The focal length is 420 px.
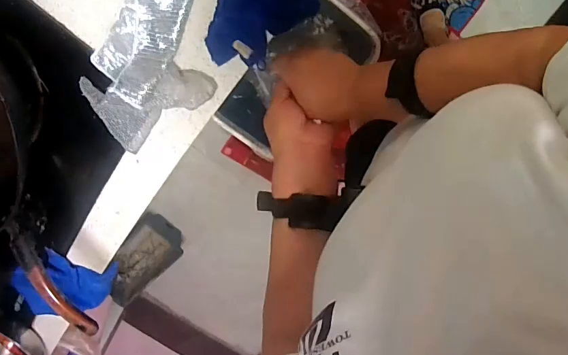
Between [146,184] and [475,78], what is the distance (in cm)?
50.4

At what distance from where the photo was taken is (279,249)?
44.9cm

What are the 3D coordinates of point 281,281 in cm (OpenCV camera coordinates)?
(-0.3, 11.3, 44.5)

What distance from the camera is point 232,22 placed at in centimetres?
49.2

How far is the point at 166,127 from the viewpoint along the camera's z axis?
58.6cm

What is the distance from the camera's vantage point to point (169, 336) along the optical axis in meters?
2.332

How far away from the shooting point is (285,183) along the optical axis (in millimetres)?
446

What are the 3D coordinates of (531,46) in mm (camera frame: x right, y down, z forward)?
(197, -100, 280)

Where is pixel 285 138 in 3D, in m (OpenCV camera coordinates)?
(0.002, -0.042, 0.454)

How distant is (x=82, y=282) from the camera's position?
74.6cm

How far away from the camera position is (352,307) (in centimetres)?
24.4

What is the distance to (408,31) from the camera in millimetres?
1207

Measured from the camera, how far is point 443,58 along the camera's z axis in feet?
1.128
